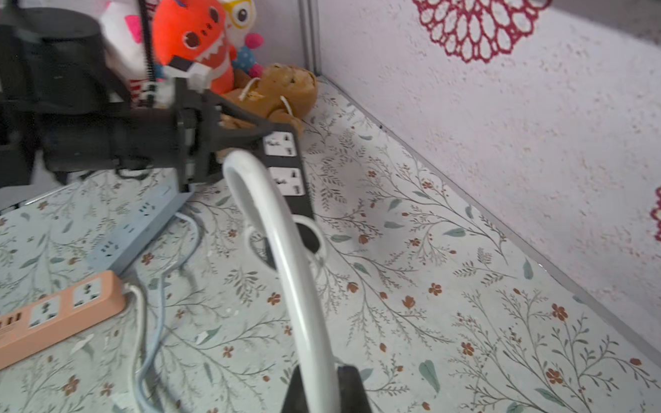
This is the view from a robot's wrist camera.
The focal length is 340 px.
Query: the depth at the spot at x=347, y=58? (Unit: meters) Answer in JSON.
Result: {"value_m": 0.70}
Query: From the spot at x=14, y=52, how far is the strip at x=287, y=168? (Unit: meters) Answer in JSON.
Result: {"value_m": 0.22}
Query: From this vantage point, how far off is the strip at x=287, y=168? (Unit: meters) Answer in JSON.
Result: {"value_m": 0.35}
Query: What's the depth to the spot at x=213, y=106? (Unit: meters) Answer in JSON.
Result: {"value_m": 0.33}
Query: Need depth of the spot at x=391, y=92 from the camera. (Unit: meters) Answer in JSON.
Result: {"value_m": 0.63}
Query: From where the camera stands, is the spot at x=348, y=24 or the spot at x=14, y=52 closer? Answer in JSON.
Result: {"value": "spot at x=14, y=52"}
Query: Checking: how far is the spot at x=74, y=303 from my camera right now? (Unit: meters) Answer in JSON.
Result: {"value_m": 0.42}
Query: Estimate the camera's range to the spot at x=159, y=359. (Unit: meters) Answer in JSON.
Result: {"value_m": 0.41}
